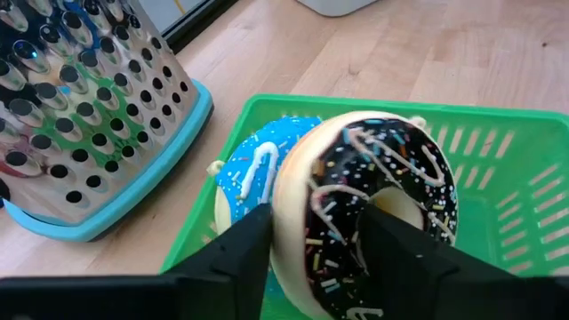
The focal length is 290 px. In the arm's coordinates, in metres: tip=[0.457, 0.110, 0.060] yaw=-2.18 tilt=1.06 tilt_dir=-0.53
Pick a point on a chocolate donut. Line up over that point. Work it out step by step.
Chocolate donut: at (336, 227)
Spot straight below the gripper: (313, 213)
Error right in the picture ≈ 0.008 m
Error up in the picture ≈ -0.015 m
Picture right, in the arm's axes = (cos(yaw), sin(yaw)) = (cos(-2.18), sin(-2.18)) = (-0.572, -0.820)
Picture up, in the arm's axes = (-sin(yaw), cos(yaw)) = (0.820, -0.572)
Move = error right × picture right + error up × picture up = 0.008 × (-0.572, -0.820) + (-0.015) × (0.820, -0.572) = (-0.017, 0.002) m
Goal = tip + move = (0.457, 0.110) + (-0.017, 0.002) = (0.440, 0.112) m
Distance to move = √((-0.017)² + 0.002²) = 0.017 m
Lined up already (within 0.02 m)? 0.017 < 0.02, so yes
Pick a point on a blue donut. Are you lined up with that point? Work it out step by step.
Blue donut: at (253, 173)
Spot straight below the gripper: (313, 213)
Error right in the picture ≈ -0.022 m
Error up in the picture ≈ 0.016 m
Picture right, in the arm's axes = (cos(yaw), sin(yaw)) = (cos(-2.18), sin(-2.18)) = (-0.572, -0.820)
Picture up, in the arm's axes = (-sin(yaw), cos(yaw)) = (0.820, -0.572)
Move = error right × picture right + error up × picture up = -0.022 × (-0.572, -0.820) + 0.016 × (0.820, -0.572) = (0.026, 0.009) m
Goal = tip + move = (0.457, 0.110) + (0.026, 0.009) = (0.483, 0.119) m
Distance to move = √(0.026² + 0.009²) = 0.028 m
Lined up (within 0.02 m)? 0.028 ≥ 0.02, so no
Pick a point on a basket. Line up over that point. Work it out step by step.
Basket: at (516, 195)
Spot straight below the gripper: (313, 213)
Error right in the picture ≈ 0.097 m
Error up in the picture ≈ 0.021 m
Picture right, in the arm's axes = (cos(yaw), sin(yaw)) = (cos(-2.18), sin(-2.18)) = (-0.572, -0.820)
Picture up, in the arm's axes = (-sin(yaw), cos(yaw)) = (0.820, -0.572)
Move = error right × picture right + error up × picture up = 0.097 × (-0.572, -0.820) + 0.021 × (0.820, -0.572) = (-0.038, -0.092) m
Goal = tip + move = (0.457, 0.110) + (-0.038, -0.092) = (0.419, 0.018) m
Distance to move = √((-0.038)² + (-0.092)²) = 0.100 m
Lined up already (within 0.02 m)? 0.100 ≥ 0.02, so no
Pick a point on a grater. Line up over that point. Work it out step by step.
Grater: at (80, 108)
Spot straight below the gripper: (313, 213)
Error right in the picture ≈ -0.115 m
Error up in the picture ≈ 0.060 m
Picture right, in the arm's axes = (cos(yaw), sin(yaw)) = (cos(-2.18), sin(-2.18)) = (-0.572, -0.820)
Picture up, in the arm's axes = (-sin(yaw), cos(yaw)) = (0.820, -0.572)
Move = error right × picture right + error up × picture up = -0.115 × (-0.572, -0.820) + 0.060 × (0.820, -0.572) = (0.115, 0.060) m
Goal = tip + move = (0.457, 0.110) + (0.115, 0.060) = (0.572, 0.170) m
Distance to move = √(0.115² + 0.060²) = 0.130 m
Lined up already (within 0.02 m)? 0.130 ≥ 0.02, so no
